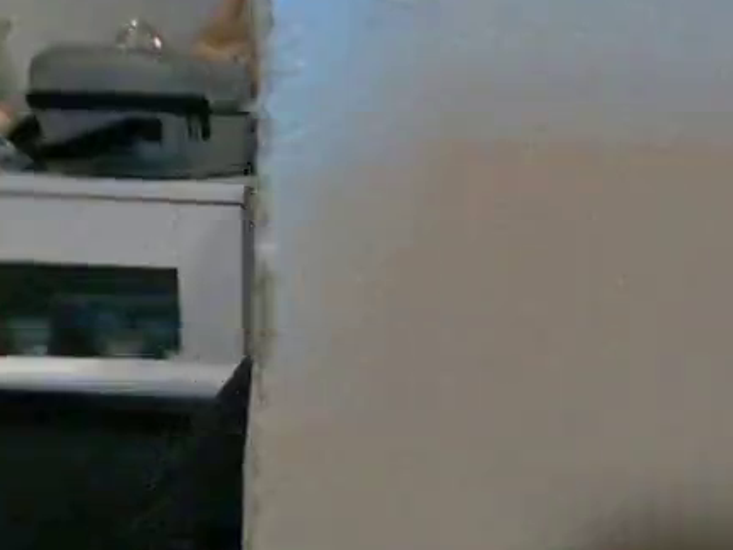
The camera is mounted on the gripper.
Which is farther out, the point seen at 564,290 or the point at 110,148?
The point at 110,148.
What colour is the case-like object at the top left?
It is grey with black parts.
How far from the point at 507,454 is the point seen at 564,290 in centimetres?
About 1.4 cm.
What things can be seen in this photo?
A large plain panel, a cabinet-like unit with a dark window, and a case-like object on top of it.
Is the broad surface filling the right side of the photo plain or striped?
Plain
